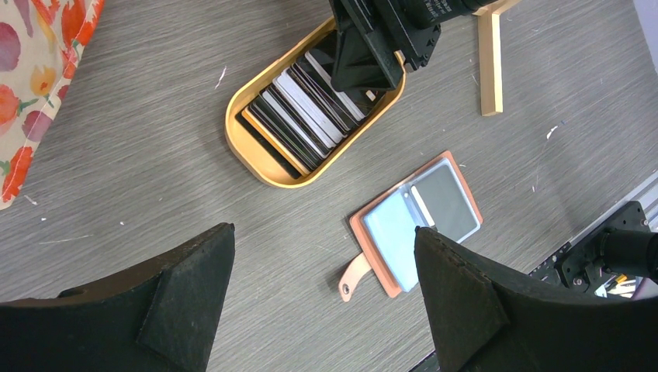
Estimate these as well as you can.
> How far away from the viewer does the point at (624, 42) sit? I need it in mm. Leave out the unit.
535
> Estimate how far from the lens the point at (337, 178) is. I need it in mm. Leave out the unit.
358
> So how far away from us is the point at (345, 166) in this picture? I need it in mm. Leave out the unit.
362
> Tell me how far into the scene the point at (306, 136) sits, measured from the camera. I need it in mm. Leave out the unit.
325
